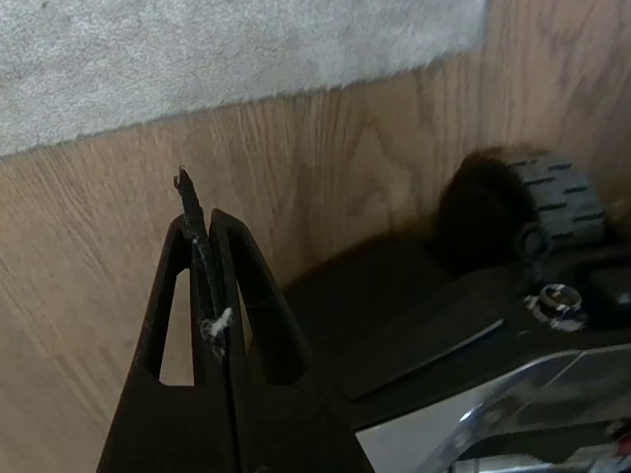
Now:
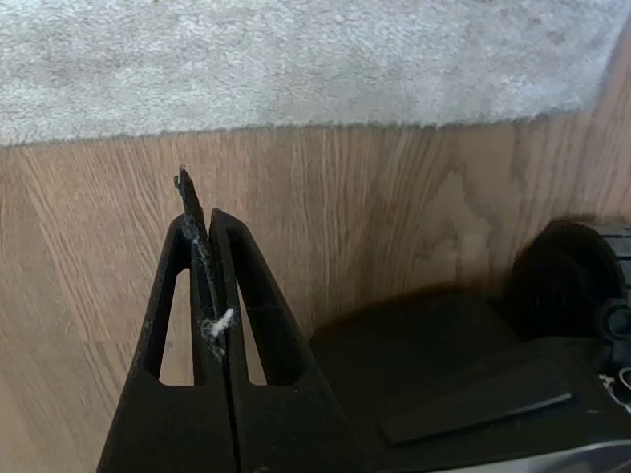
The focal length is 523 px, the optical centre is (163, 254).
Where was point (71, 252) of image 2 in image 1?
[13, 272]
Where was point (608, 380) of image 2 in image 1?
[533, 300]
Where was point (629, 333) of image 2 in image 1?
[544, 252]
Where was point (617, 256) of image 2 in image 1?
[526, 182]
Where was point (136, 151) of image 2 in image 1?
[56, 159]
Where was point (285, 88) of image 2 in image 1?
[191, 73]
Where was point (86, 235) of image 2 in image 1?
[24, 252]
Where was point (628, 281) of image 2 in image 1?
[539, 204]
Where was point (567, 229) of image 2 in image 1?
[479, 164]
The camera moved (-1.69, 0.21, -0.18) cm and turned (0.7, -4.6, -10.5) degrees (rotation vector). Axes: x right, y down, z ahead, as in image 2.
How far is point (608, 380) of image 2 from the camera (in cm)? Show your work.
Same point in image 1: (533, 300)
Lens distortion: small
Corrected for the turn = (533, 300) rotated by (-0.7, 4.6, 10.5) degrees = (584, 385)
Shift in x = 584 - 608 = -24 px
Pixels from centre = 584 - 163 = 421 px
Depth = (focal length * move right - pixels from centre * move ahead) / shift = (523 * (-1.69) - 421 * (-0.18)) / (-24) = (-883.87 - (-75.78)) / (-24) = -808.09 / (-24) = 33.7 cm
